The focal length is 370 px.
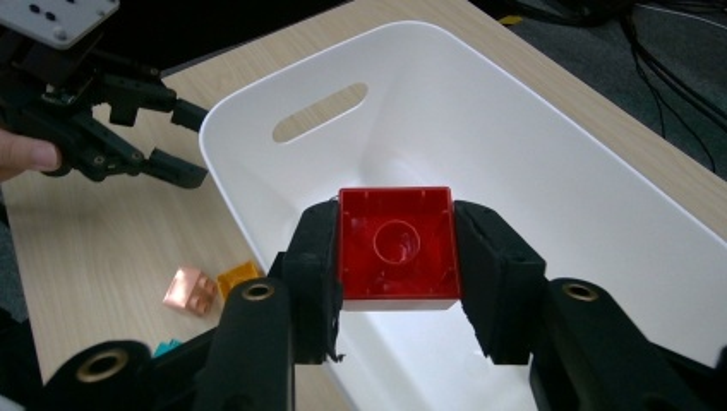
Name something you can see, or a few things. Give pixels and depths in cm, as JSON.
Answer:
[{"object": "red block", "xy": [395, 245], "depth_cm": 10.0}]

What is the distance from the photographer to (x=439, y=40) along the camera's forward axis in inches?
10.08

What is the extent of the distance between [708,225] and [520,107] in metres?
0.260

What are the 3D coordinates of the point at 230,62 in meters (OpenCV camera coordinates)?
(-0.165, -0.178, 0.463)

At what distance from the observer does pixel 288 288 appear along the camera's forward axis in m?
0.072

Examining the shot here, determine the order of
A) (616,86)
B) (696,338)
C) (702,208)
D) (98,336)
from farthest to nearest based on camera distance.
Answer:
(616,86)
(702,208)
(98,336)
(696,338)

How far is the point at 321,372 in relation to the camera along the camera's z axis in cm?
28.3

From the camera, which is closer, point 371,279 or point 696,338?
point 371,279

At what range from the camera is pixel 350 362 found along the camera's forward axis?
0.935 ft

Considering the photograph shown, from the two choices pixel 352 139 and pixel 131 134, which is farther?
pixel 131 134

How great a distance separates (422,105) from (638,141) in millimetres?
262

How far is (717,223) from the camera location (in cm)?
34.3

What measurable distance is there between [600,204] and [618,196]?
0.043ft

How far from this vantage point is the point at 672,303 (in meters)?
0.199

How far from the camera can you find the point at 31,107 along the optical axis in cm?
23.1

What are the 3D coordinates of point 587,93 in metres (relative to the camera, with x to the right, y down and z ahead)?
(0.260, -0.130, 0.429)

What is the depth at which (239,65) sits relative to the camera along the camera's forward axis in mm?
460

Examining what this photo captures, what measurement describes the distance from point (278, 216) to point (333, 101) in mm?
166
